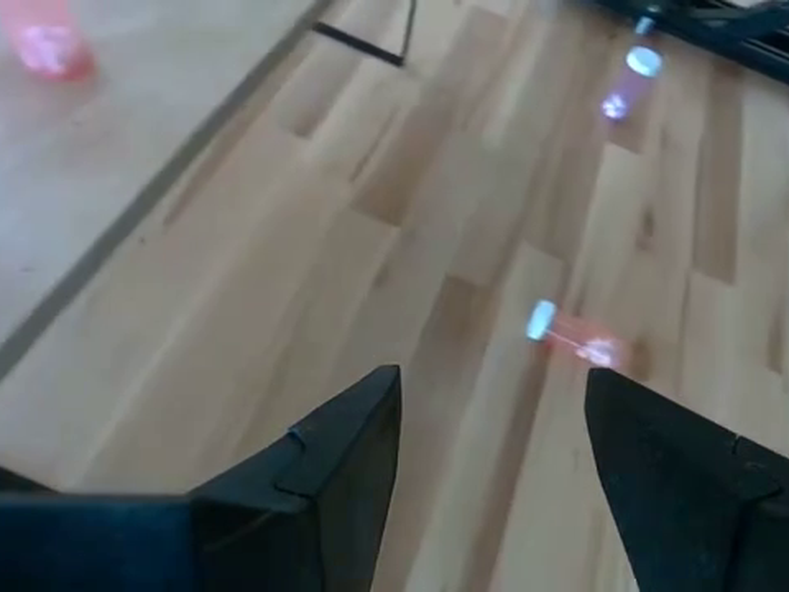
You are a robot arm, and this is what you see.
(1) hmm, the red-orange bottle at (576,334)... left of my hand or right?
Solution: Right.
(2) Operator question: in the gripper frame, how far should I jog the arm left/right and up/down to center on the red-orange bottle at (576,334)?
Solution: Right 7.4cm, down 9.5cm.
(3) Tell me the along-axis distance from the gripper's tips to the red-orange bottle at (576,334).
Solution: 24.9cm.
